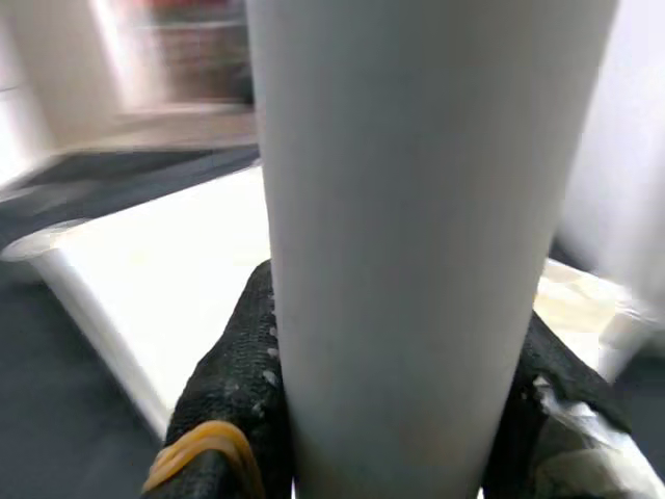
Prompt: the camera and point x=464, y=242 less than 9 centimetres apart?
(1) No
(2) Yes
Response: (2) Yes

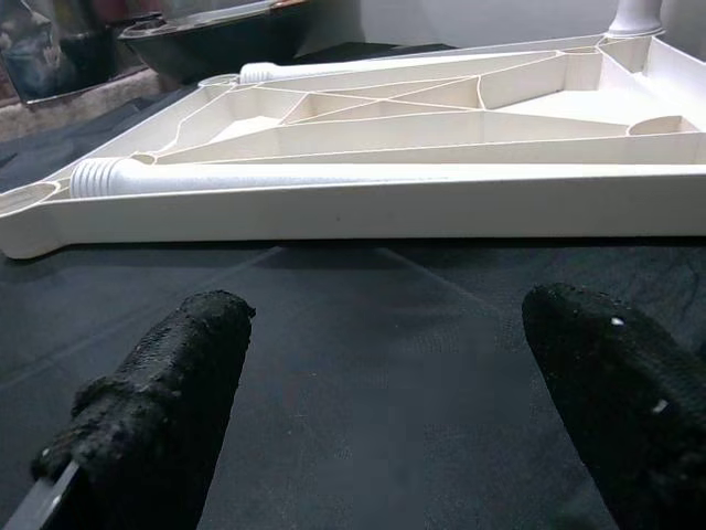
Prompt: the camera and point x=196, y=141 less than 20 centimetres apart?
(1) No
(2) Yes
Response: (1) No

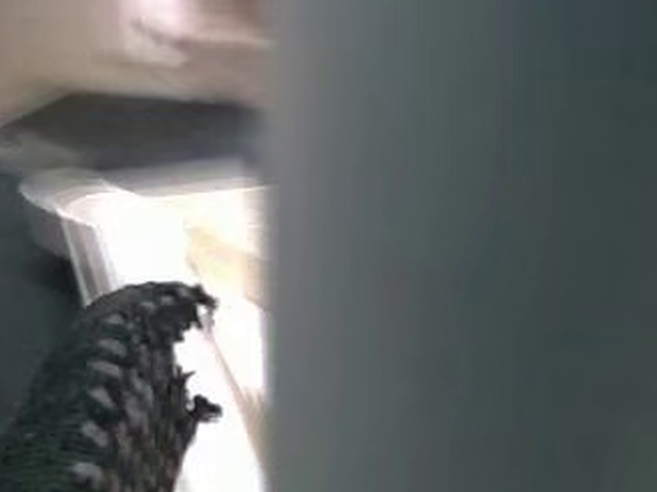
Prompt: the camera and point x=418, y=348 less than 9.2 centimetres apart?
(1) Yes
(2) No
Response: (1) Yes

